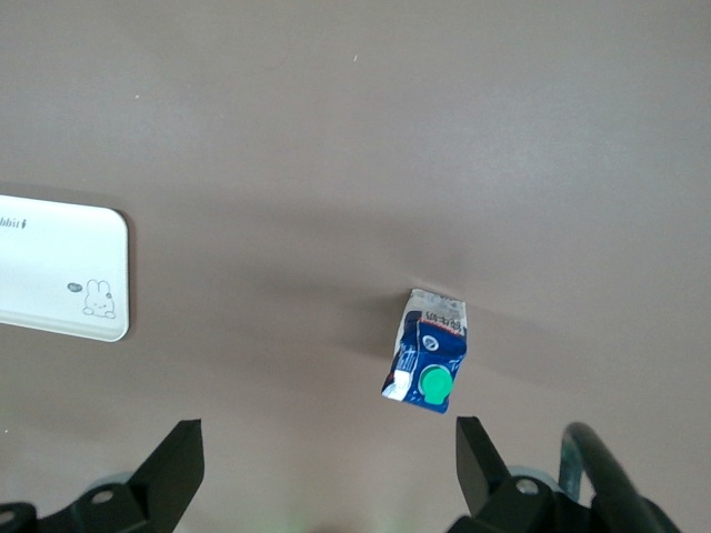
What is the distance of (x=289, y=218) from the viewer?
0.627 m

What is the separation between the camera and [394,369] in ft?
1.422

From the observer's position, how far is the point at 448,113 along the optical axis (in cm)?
56.0

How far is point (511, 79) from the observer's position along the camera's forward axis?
53.8cm

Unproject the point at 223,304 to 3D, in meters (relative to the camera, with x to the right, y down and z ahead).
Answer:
(-0.210, 0.057, 0.674)

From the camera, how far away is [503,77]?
21.24 inches

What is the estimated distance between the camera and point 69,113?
2.147 feet

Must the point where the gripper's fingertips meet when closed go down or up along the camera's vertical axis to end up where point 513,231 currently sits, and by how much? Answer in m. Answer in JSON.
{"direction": "up", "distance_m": 0.109}

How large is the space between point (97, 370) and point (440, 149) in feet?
2.226

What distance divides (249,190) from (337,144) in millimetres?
146

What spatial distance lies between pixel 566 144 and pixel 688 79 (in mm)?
149

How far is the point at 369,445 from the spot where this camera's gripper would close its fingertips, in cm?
56.3

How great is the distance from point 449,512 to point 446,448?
115 millimetres

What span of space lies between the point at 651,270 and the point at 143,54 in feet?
2.496

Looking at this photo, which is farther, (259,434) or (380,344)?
(259,434)

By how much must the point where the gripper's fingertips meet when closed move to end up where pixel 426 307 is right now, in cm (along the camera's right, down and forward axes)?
(9.6, -1.1, 37.5)

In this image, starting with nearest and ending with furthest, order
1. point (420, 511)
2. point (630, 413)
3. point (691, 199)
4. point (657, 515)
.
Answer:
1. point (657, 515)
2. point (691, 199)
3. point (630, 413)
4. point (420, 511)

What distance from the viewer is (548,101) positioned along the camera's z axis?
1.759 ft

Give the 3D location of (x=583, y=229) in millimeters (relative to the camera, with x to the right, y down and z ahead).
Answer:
(295, -51, 559)

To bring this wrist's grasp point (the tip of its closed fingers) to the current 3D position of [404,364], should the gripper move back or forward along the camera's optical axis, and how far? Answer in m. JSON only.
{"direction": "forward", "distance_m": 0.265}

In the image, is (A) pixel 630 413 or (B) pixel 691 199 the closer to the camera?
(B) pixel 691 199

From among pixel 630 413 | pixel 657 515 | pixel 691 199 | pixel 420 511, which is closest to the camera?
pixel 657 515

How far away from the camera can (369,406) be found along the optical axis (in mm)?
666

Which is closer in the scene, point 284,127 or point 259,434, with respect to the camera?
point 284,127

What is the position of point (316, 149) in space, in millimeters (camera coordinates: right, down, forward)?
(-59, -166, 599)

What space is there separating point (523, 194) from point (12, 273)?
0.826 m

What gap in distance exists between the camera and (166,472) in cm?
11.9
